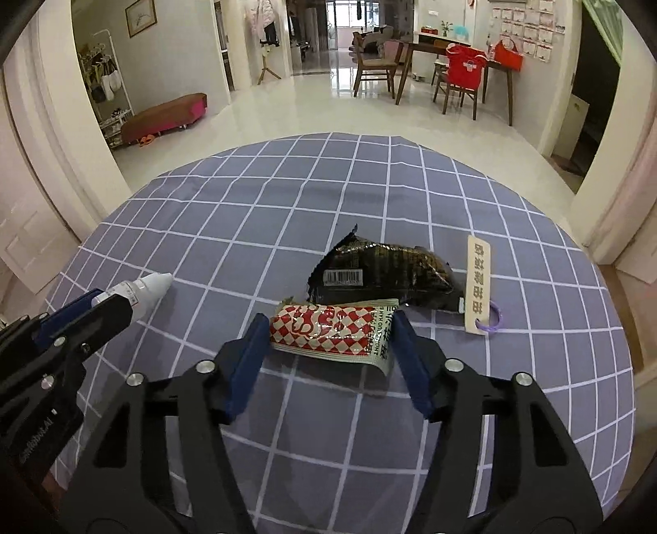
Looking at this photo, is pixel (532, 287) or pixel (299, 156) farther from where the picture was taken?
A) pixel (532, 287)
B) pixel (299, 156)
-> B
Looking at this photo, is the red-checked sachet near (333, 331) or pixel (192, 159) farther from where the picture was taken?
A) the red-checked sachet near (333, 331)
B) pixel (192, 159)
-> B
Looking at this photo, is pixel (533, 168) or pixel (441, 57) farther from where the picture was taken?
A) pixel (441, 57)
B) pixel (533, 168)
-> A
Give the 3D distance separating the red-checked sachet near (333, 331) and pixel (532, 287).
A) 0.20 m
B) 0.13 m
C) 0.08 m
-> B
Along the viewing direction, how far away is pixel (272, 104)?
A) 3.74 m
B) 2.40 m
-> B
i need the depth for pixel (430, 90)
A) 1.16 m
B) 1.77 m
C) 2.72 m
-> C
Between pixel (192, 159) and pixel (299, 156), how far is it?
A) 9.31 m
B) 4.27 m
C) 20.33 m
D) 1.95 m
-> D
